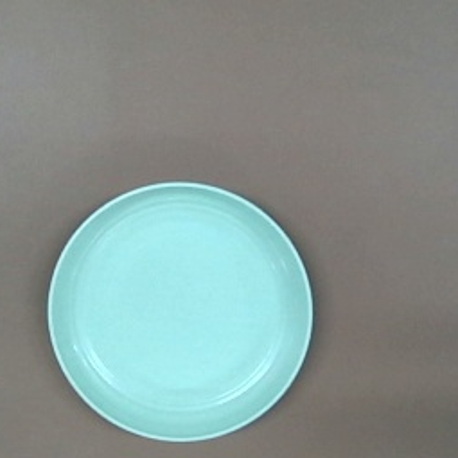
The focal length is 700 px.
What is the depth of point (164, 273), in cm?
53.8
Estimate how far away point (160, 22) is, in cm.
51.9
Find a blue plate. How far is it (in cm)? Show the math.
Location: (178, 293)
Endpoints: (49, 312), (311, 312)
Size in the image = 311 - 49 = 262 px
Real size ≈ 19.8 cm
Distance from the camera = focal length × real size / size in the image = 700 × 19.8 / 262 = 52.9 cm
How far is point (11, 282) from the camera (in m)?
0.546
